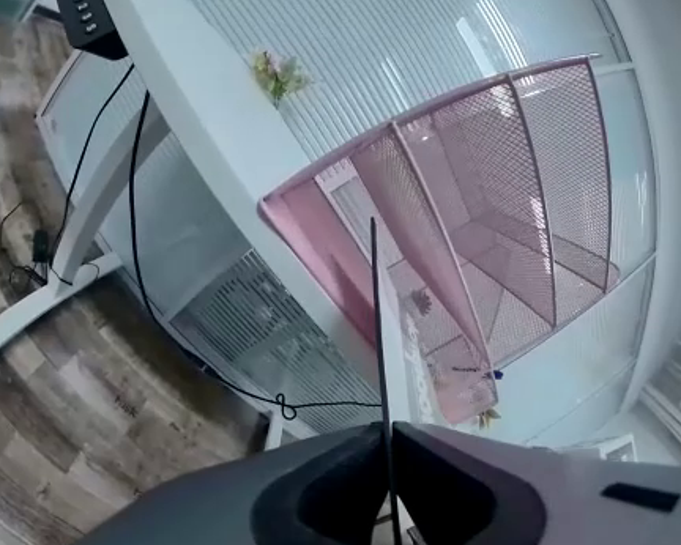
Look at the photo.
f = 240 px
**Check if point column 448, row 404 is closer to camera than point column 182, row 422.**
yep

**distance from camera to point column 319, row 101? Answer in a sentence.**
Along the camera's viewing axis, point column 319, row 101 is 61.3 cm out.

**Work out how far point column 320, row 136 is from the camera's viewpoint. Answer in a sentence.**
Along the camera's viewing axis, point column 320, row 136 is 64.9 cm out.

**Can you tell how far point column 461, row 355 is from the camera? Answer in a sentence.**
Judging by eye, point column 461, row 355 is 24.6 cm from the camera.

